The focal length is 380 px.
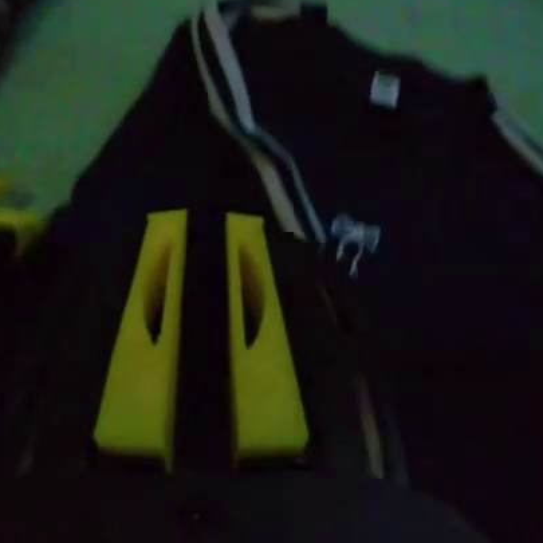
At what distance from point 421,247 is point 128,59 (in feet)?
1.10

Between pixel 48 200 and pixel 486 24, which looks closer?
pixel 48 200

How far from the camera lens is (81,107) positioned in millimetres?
306

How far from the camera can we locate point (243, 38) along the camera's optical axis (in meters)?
0.32

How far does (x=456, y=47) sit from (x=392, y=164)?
229mm

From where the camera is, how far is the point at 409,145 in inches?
13.40

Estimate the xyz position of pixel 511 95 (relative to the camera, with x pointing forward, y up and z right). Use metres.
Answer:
(0.403, 0.210, 0.314)

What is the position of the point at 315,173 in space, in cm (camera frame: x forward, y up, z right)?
(32.2, 8.4, 4.0)

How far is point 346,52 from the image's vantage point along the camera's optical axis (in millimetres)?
345

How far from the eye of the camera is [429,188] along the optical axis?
1.112 feet

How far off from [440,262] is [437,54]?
25.9 centimetres

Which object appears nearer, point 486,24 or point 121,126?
point 121,126

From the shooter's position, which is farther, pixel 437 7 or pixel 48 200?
pixel 437 7

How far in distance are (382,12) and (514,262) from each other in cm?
32.3

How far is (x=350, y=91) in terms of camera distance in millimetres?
337

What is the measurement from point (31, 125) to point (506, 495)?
58.7 cm

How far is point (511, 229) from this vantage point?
0.35 metres

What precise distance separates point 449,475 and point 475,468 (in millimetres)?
29

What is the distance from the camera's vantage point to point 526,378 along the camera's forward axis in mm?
330

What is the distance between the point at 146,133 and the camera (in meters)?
0.29

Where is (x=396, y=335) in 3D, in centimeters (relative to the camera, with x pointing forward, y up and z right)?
(31.4, -5.5, 10.6)
